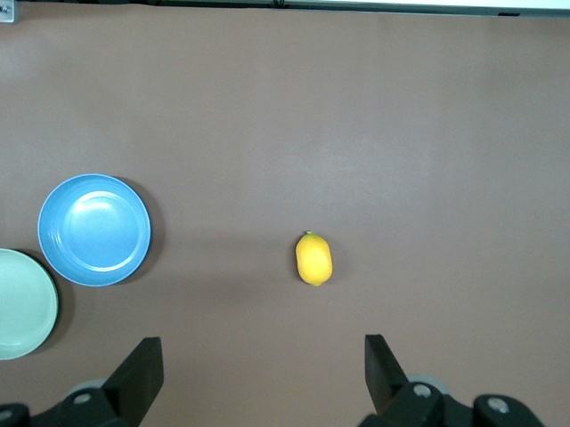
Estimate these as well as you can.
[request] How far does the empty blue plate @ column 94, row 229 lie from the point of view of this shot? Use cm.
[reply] The camera is 60.9 cm from the empty blue plate @ column 94, row 229.
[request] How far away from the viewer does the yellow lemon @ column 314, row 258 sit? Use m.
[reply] About 0.563 m from the camera.
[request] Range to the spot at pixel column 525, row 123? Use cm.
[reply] Its depth is about 60.4 cm.
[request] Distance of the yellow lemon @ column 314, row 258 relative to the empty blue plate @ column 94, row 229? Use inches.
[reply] 15.5 in or so.
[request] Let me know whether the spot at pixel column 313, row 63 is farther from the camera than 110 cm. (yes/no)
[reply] no
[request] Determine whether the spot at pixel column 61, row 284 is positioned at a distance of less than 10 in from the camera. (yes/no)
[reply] no
